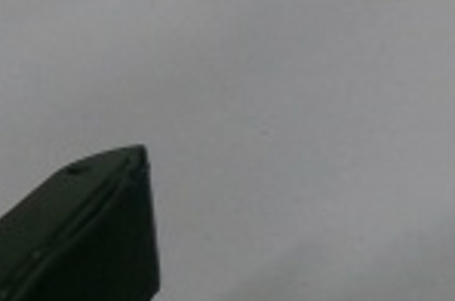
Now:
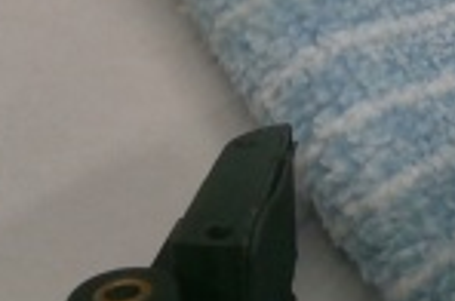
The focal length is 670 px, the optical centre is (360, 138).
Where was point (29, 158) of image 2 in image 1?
out of view
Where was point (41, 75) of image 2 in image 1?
out of view
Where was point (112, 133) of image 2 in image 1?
out of view
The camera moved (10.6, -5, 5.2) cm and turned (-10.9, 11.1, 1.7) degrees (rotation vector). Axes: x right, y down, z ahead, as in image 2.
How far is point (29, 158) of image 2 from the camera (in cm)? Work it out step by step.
In image 1: out of view, so can't triangulate
Depth ≈ 11.9 cm
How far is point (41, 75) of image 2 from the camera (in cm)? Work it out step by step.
In image 1: out of view, so can't triangulate
Depth ≈ 12.5 cm
